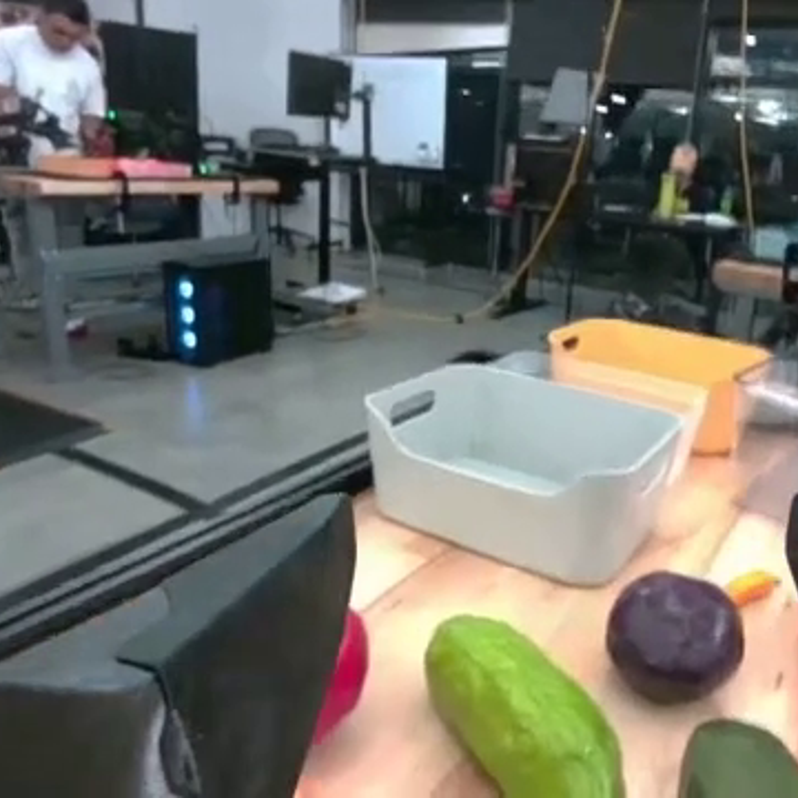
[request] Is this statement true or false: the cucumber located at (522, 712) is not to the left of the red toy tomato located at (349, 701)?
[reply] true
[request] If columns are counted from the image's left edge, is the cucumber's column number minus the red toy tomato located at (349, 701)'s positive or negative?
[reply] positive
